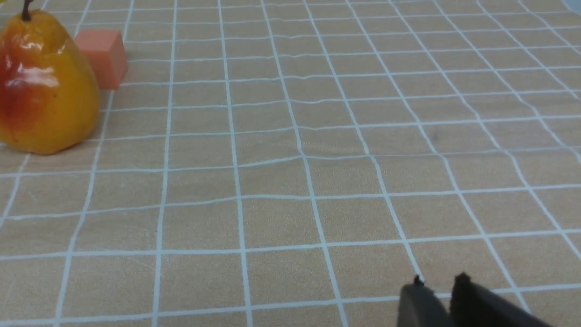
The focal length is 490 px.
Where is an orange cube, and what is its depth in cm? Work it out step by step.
Pixel: (102, 57)
Edge pixels: (93, 29), (122, 81)
Size in pixels = √((122 - 93)² + (81 - 29)²) = 60 px
Physical size ≈ 4.8 cm
Depth = focal length × physical size / size in pixels = 490 × 4.8 / 60 = 39.2 cm
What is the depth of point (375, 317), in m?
0.25
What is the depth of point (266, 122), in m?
0.38
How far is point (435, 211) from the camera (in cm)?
30.7
